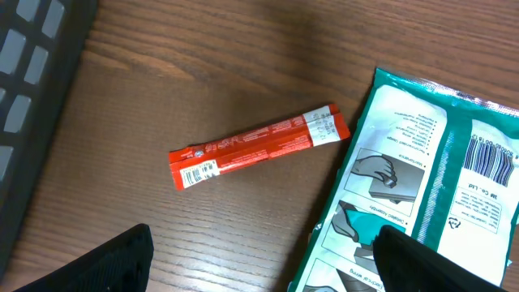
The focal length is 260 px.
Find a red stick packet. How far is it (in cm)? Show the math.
Pixel: (209, 159)
Edge pixels: (172, 172), (342, 118)
Span in pixels = sqrt((342 - 172)**2 + (172 - 118)**2) = 178 px
True span ~ 15.5 cm
Depth = focal length * true span / span in pixels = 260 * 15.5 / 178 = 22.6 cm
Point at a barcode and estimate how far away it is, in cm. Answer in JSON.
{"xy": [489, 159], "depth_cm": 20.3}
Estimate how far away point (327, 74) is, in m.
0.244
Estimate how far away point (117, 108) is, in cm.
23.6
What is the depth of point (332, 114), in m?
0.233
